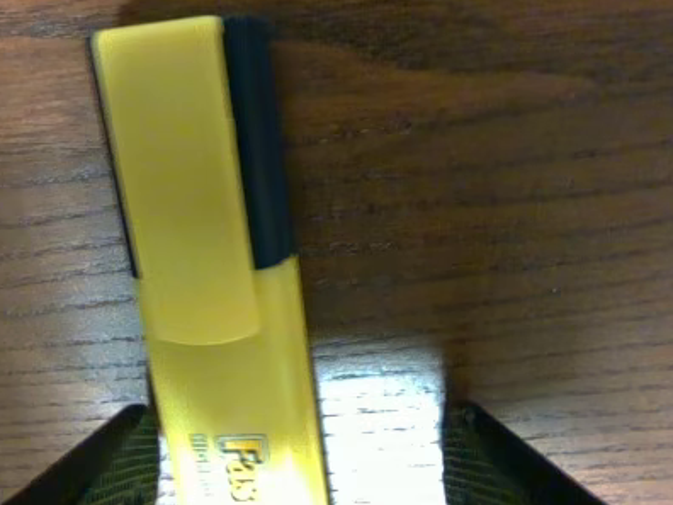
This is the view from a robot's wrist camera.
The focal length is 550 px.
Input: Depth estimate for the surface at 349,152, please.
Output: ~83 mm
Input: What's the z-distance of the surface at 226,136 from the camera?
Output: ~69 mm
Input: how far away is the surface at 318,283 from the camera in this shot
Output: ~90 mm
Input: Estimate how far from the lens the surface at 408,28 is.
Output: ~77 mm
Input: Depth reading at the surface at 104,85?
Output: ~68 mm
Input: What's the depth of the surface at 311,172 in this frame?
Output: ~84 mm
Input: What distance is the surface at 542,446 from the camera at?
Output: ~98 mm
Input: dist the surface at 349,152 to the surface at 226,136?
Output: ~21 mm
